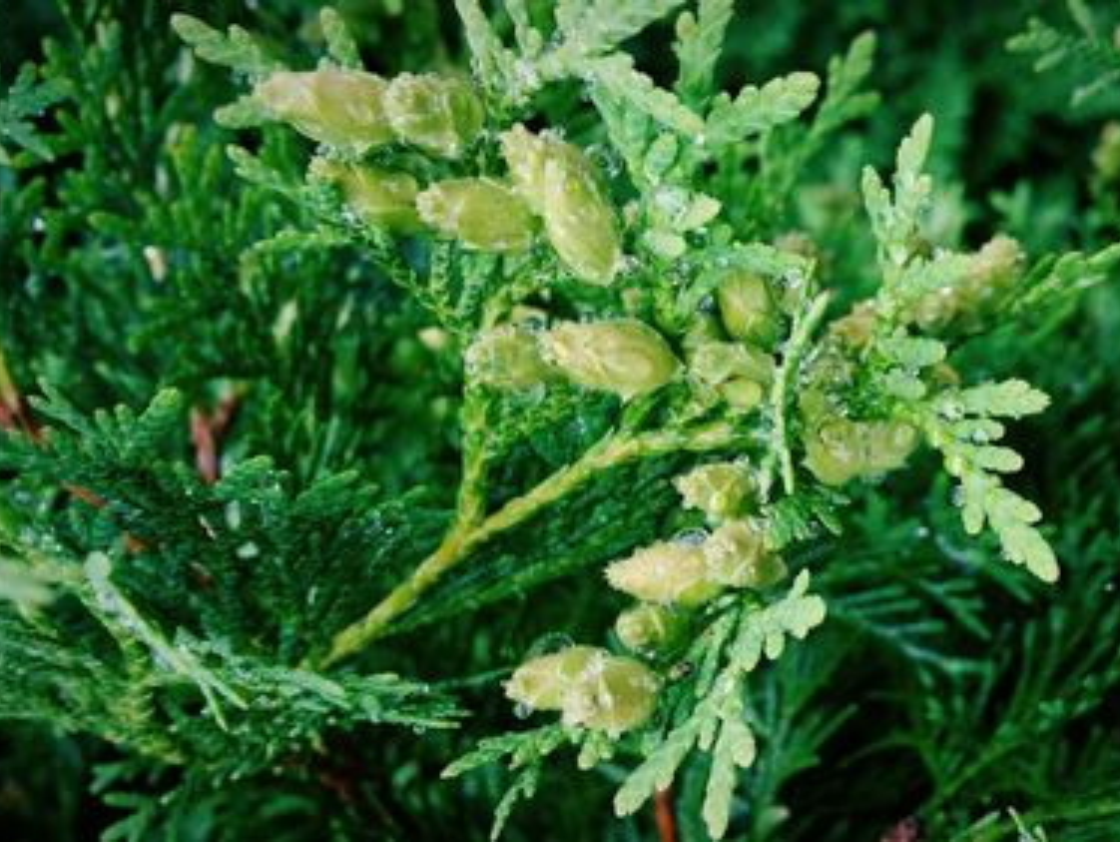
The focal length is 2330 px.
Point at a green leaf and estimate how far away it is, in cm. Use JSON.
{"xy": [759, 109], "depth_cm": 13.8}
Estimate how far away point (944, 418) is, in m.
0.14
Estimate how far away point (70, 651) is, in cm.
14.0
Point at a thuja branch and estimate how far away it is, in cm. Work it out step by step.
Position in the image: (522, 513)
Opposite edges: (318, 660), (729, 423)
Apparent size = √((729 - 318)² + (660 - 423)²) = 474 px
Physical size ≈ 3.0 cm
Distance = focal length × physical size / apparent size = 2330 × 3.0 / 474 = 14.7 cm
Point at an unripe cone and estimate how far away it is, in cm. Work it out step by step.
Position in the image: (564, 202)
Opposite edges: (519, 127), (612, 280)
Apparent size = √((612 - 519)² + (280 - 127)²) = 179 px
Physical size ≈ 1.0 cm
Distance = focal length × physical size / apparent size = 2330 × 1.0 / 179 = 13.0 cm
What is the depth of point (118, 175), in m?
0.18
